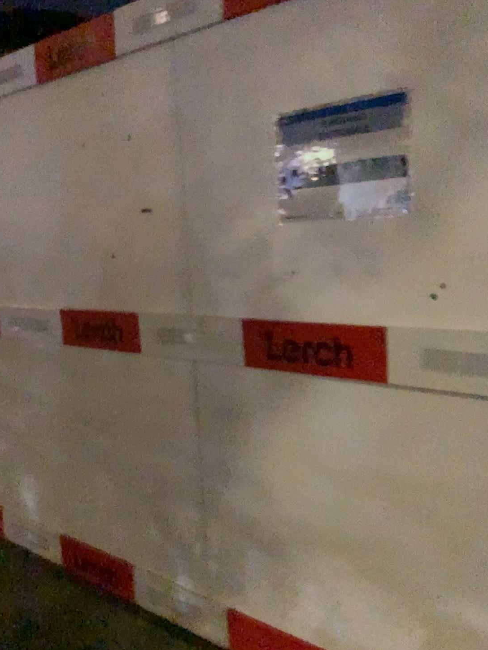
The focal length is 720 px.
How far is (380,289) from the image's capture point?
1854mm

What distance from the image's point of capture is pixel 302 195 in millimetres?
1984

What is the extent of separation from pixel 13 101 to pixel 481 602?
2485 millimetres

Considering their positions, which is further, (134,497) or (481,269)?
(134,497)

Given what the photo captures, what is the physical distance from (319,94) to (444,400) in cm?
85

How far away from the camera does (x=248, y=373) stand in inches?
86.7

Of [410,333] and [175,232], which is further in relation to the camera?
[175,232]

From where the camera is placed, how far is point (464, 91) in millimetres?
1633

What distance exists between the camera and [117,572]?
2.81m

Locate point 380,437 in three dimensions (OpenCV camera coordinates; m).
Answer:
(0.36, 0.30, 1.92)

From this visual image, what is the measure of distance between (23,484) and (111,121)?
1.75 m

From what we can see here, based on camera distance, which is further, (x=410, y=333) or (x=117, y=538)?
(x=117, y=538)

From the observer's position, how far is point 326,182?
192 centimetres

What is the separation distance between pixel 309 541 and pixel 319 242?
0.88 metres

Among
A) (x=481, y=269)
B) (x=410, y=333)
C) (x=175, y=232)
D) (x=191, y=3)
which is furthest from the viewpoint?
(x=175, y=232)

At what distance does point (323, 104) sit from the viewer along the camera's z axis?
1.90 meters

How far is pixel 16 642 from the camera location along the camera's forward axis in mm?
2503

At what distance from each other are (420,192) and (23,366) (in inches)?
81.6

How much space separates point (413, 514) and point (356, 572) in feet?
0.92

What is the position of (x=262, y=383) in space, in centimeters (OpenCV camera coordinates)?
(6, 18, 218)

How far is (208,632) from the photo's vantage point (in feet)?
8.15

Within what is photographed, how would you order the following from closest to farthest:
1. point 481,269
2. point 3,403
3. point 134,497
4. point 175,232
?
point 481,269 → point 175,232 → point 134,497 → point 3,403

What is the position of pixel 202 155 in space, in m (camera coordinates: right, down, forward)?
(-0.13, -0.53, 2.24)
